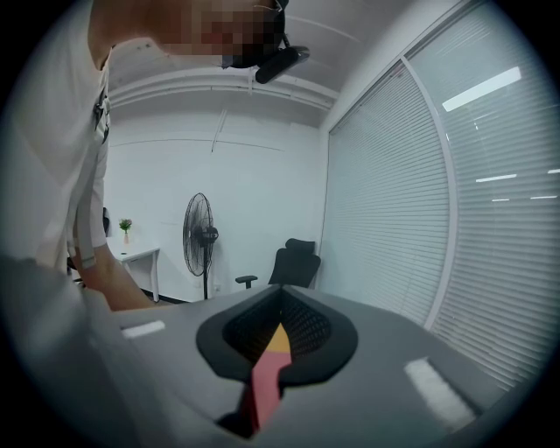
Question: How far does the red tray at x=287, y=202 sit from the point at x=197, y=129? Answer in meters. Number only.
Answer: Not in this picture.

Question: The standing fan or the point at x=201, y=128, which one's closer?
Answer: standing fan

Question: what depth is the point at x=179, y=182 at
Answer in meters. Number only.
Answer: 1.36

